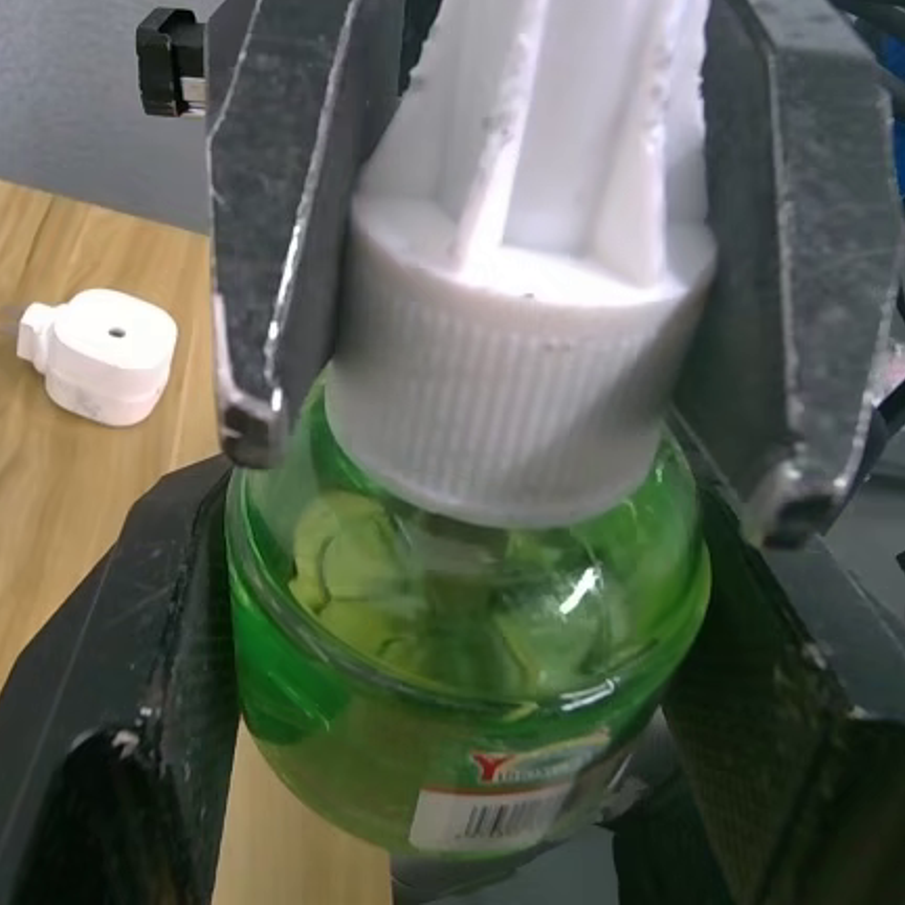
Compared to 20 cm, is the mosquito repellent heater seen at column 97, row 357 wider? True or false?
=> False
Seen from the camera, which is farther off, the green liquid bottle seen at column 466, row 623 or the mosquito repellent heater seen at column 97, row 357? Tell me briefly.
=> I'd go with the mosquito repellent heater.
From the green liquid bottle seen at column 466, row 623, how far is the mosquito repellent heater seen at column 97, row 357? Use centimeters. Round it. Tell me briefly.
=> I'd say 34 cm.
